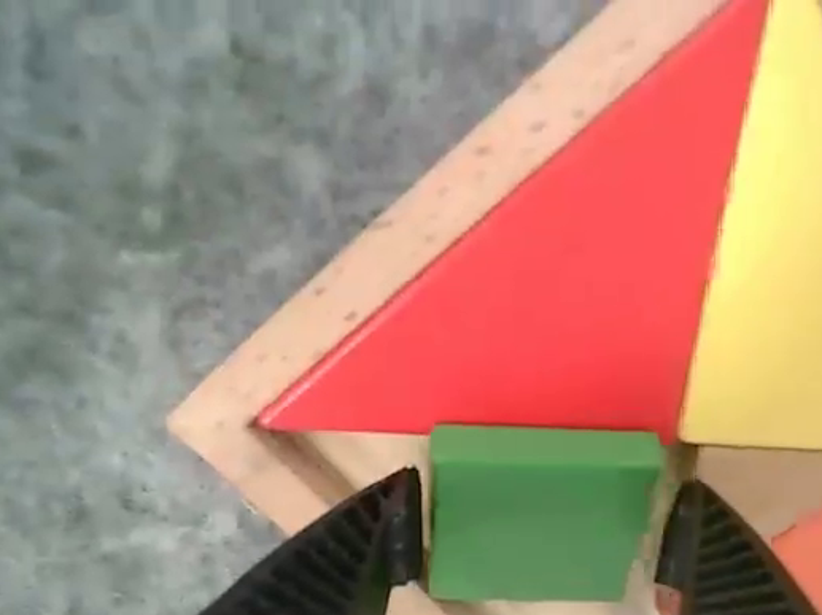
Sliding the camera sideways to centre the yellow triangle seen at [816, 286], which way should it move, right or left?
right

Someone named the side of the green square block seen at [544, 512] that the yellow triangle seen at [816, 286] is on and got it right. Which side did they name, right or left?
right

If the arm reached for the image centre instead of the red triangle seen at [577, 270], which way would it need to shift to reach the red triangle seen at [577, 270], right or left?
right

